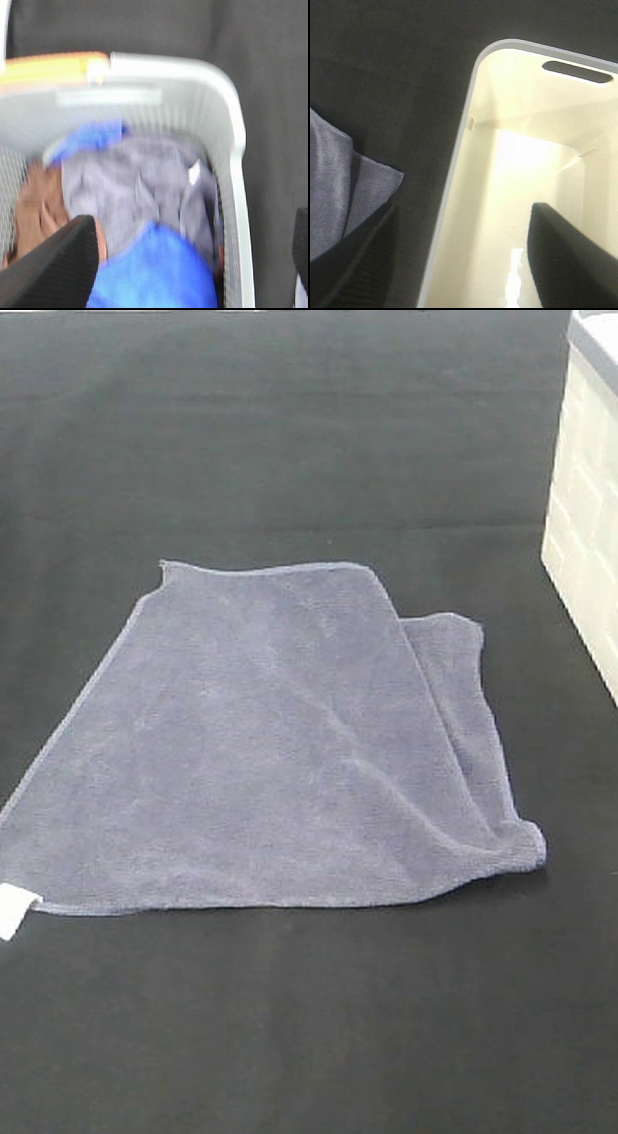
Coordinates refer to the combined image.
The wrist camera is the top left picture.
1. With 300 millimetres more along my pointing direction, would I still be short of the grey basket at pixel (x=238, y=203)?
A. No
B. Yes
A. No
